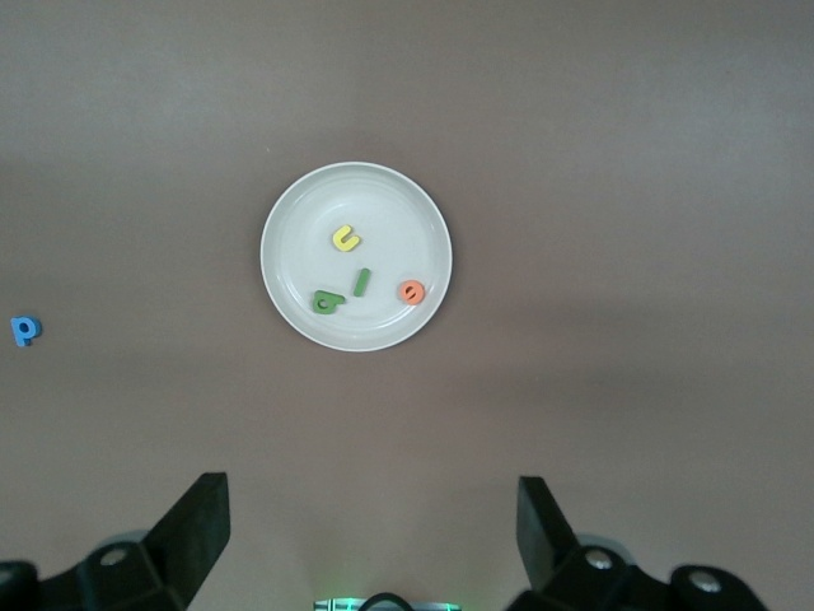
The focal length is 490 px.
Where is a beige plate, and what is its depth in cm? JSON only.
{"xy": [291, 267], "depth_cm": 52.8}
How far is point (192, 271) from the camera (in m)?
0.536
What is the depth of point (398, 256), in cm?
53.1
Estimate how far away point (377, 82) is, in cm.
49.3
